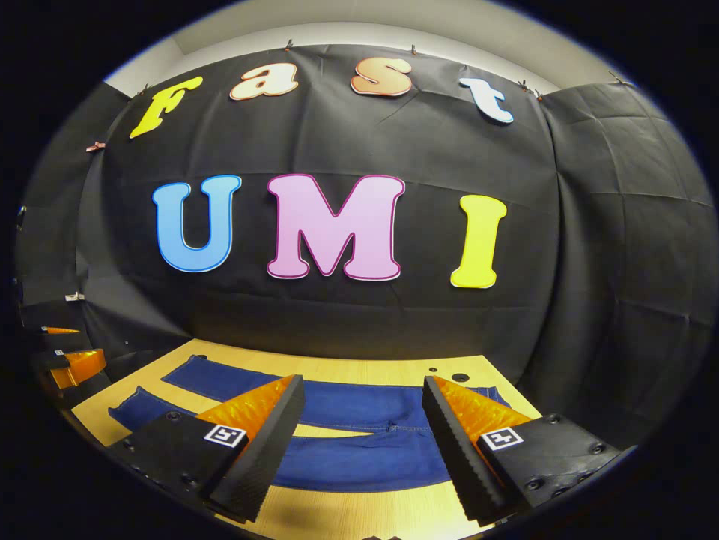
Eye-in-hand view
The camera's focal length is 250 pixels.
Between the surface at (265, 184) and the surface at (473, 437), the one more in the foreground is the surface at (473, 437).
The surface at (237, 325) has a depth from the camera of 0.668 meters.
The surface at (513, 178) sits 0.604 meters from the camera.
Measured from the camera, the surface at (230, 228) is 0.589 meters away.
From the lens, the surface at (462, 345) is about 0.722 meters away.
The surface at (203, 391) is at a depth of 0.447 meters.
